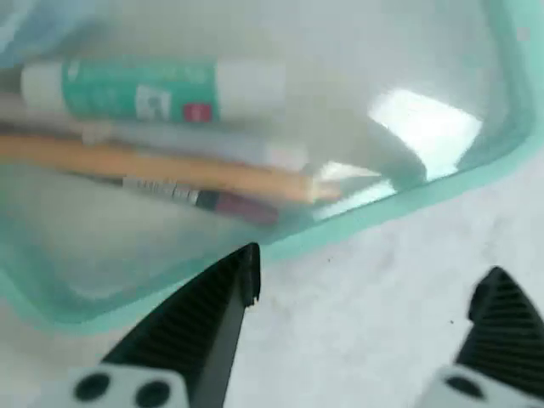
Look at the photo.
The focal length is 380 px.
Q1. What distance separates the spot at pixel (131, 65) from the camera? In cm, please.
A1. About 14.7 cm.

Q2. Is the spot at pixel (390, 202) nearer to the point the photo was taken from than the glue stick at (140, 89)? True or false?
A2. False.

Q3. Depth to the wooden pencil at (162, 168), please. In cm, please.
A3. I'd estimate 16.5 cm.

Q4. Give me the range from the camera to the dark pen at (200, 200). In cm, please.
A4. Looks like 17.1 cm.

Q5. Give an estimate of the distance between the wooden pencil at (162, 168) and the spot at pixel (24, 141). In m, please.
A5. About 0.057 m.

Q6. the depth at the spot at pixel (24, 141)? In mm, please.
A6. I'd say 159 mm.

